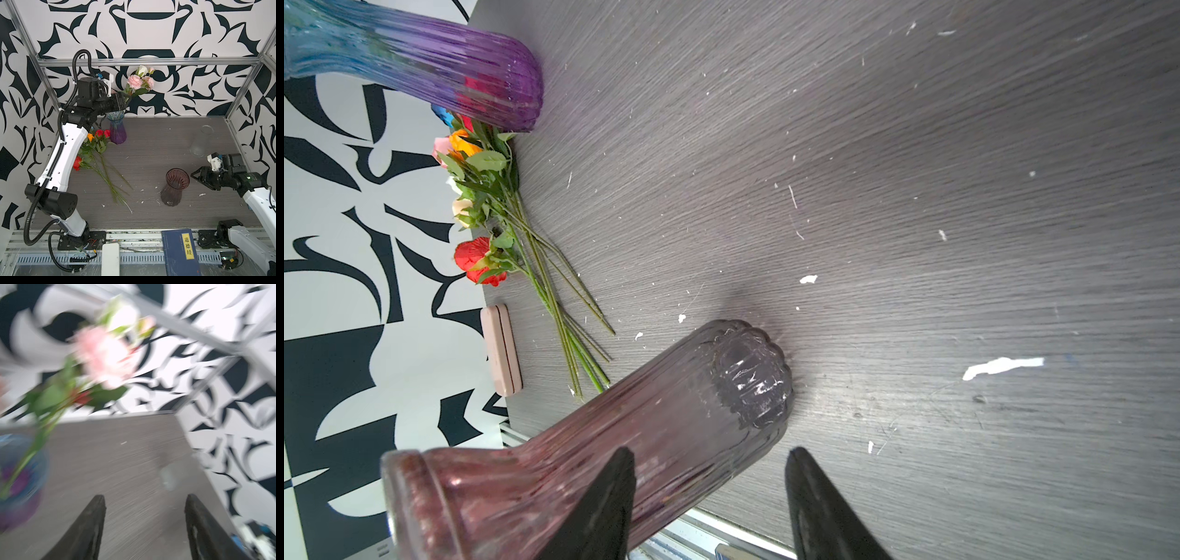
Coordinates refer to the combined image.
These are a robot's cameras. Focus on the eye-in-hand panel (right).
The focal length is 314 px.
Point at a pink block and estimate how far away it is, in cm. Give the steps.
Location: (499, 349)
Opposite edges: (492, 306), (510, 395)
Apparent size = √((510 - 492)² + (395 - 306)²) = 91 px
True size ≈ 16.8 cm
Depth = focal length × true size / apparent size = 314 × 16.8 / 91 = 58.0 cm
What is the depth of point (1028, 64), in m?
0.146
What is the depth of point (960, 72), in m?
0.161
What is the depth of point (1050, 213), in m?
0.148
